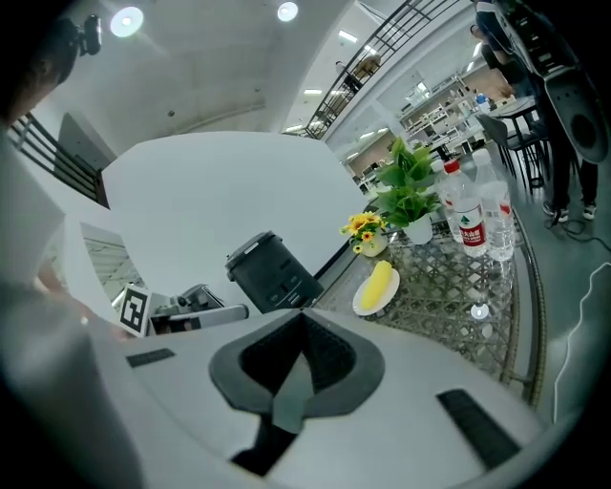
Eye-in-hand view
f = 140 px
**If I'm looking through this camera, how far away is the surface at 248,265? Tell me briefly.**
Seen from the camera, the surface at 248,265 lies at a depth of 1.2 meters.

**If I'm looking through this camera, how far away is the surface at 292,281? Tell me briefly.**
Seen from the camera, the surface at 292,281 lies at a depth of 1.3 meters.

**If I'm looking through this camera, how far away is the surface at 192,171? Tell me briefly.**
Seen from the camera, the surface at 192,171 lies at a depth of 1.7 meters.

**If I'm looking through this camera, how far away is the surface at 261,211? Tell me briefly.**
Seen from the camera, the surface at 261,211 lies at a depth of 2.0 meters.

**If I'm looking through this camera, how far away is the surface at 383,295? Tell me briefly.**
Seen from the camera, the surface at 383,295 lies at a depth of 0.4 meters.

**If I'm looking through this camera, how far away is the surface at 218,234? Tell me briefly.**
Seen from the camera, the surface at 218,234 lies at a depth of 1.7 meters.

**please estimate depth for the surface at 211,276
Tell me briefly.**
The surface at 211,276 lies at roughly 1.6 meters from the camera.

